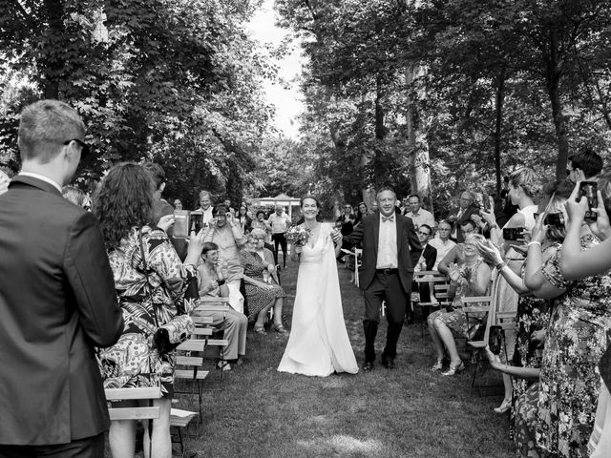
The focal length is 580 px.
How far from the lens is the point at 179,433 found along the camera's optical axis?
14.6 ft

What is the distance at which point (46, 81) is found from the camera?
12414mm

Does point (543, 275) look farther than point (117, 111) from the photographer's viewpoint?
No

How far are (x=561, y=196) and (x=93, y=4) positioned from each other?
10.3 meters

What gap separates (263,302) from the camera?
9477 mm

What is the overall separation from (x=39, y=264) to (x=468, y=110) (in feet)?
47.7

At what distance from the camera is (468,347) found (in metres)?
7.95

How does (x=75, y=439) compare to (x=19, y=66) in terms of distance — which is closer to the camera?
(x=75, y=439)

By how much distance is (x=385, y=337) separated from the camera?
29.8 feet

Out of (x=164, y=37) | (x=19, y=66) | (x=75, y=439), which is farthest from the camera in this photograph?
(x=164, y=37)

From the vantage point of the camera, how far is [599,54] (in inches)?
450

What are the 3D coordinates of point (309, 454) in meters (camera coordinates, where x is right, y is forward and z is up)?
(0.03, 4.65, -1.80)

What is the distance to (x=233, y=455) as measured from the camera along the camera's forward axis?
4.67m

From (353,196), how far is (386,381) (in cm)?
2140

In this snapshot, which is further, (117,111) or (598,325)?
(117,111)

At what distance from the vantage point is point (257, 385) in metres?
6.66

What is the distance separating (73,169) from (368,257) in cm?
541

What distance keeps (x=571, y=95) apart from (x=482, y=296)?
346 inches

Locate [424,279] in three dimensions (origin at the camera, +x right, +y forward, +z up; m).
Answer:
(1.79, 8.81, -0.76)

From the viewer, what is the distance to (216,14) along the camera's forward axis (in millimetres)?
16375

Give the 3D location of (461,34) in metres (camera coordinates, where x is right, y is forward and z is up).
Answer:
(2.88, 10.80, 3.59)

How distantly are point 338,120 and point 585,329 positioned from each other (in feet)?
82.8

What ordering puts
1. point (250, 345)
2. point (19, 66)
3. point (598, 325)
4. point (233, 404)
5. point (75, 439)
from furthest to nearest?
point (19, 66) → point (250, 345) → point (233, 404) → point (598, 325) → point (75, 439)
